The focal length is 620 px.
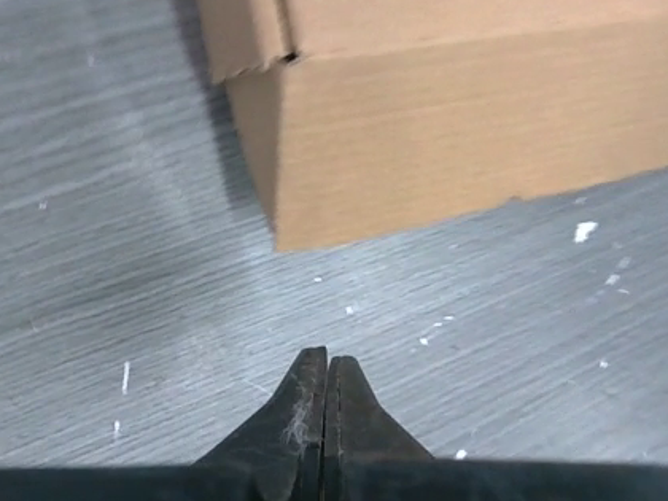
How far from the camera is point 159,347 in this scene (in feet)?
0.642

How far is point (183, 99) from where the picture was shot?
18.6 cm

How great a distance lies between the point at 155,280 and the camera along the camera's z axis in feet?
0.629

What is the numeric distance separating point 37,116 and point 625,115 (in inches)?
6.59

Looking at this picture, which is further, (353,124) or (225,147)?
(225,147)

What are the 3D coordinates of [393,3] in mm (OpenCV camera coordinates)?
(13, -54, 138)

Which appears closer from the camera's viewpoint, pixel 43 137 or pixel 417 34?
pixel 417 34

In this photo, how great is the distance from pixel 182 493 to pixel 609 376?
0.916 ft

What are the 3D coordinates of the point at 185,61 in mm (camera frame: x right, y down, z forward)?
(-44, -55, 185)

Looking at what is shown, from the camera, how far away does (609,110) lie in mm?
180

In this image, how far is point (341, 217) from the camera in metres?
0.170

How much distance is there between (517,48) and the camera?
0.504 ft

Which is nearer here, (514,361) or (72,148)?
(72,148)

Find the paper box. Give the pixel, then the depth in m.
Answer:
(503, 94), 0.160 m

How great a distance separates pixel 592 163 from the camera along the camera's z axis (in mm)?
194

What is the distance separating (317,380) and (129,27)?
0.118 metres

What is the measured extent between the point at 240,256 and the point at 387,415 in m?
0.110

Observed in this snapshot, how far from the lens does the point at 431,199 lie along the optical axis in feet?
0.586
